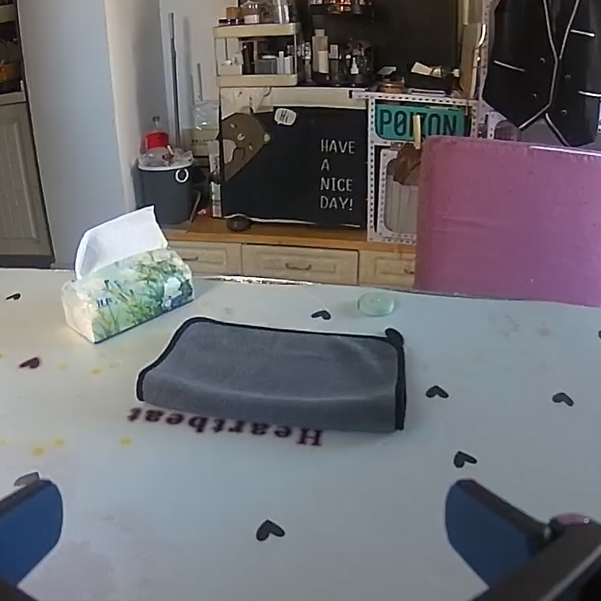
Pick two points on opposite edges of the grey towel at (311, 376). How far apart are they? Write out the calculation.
True span: about 30.0 cm
Opposite edges: (148, 366), (404, 383)
Apparent span = sqrt((404 - 148)^2 + (383 - 366)^2) = 257 px
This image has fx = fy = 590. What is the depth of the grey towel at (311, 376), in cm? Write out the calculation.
Depth = focal length * true span / apparent span = 590 * 30.0 / 257 = 68.9 cm
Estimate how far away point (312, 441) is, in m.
0.608
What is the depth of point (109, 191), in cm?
245.6
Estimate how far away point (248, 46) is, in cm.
215.9
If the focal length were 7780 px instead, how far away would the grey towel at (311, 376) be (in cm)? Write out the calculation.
Depth = focal length * true span / apparent span = 7780 * 30.0 / 257 = 908.2 cm
